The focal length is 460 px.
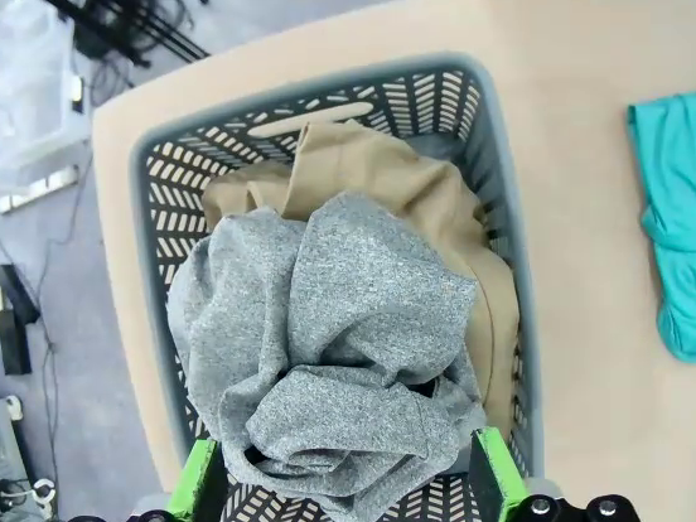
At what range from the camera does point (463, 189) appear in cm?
25.9

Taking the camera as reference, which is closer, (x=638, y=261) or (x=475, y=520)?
(x=475, y=520)

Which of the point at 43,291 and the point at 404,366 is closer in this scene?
the point at 404,366

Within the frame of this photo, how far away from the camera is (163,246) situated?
0.281 m

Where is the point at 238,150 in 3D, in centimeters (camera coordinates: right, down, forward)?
(-7.6, -7.8, 31.1)

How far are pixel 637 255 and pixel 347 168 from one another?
10.25 inches

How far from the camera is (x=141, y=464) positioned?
1420 mm

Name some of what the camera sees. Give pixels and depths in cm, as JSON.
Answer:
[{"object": "grey floor", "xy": [266, 3], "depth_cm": 128.6}]

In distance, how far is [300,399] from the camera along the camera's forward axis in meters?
0.179

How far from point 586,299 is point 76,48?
5.963 feet

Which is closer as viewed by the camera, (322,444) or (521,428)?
(322,444)

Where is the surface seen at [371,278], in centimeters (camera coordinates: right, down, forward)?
(0.9, 0.6, 17.2)

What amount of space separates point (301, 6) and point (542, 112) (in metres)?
1.182

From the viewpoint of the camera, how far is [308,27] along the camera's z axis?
1.208 feet

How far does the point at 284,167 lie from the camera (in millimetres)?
332

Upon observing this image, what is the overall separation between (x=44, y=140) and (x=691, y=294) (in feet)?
5.696

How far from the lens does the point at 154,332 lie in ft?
0.872

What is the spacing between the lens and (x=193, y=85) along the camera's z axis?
391mm
